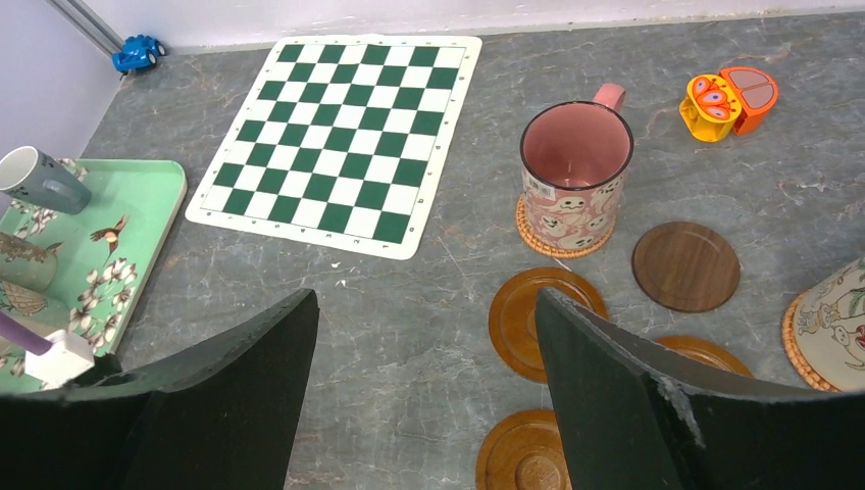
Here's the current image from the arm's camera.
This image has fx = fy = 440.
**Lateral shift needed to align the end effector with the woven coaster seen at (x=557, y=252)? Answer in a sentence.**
The lateral offset of the woven coaster seen at (x=557, y=252) from the gripper fingertips is 12.7 cm to the right.

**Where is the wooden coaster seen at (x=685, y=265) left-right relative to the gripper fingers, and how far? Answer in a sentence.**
To line the gripper up with the wooden coaster seen at (x=685, y=265), it needs to move 23.7 cm to the right.

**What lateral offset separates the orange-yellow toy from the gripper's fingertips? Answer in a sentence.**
Measured left/right from the fingertips, the orange-yellow toy sits 30.1 cm to the right.

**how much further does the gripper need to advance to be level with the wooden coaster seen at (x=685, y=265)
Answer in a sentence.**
In the gripper's forward direction, the gap from the tips to the wooden coaster seen at (x=685, y=265) measures 16.1 cm.

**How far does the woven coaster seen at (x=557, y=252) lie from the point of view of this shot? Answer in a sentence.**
In camera coordinates, the woven coaster seen at (x=557, y=252) has a depth of 43.8 cm.

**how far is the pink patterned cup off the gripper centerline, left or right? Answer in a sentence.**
Relative to the jaws, the side-to-side position of the pink patterned cup is 13.0 cm to the right.

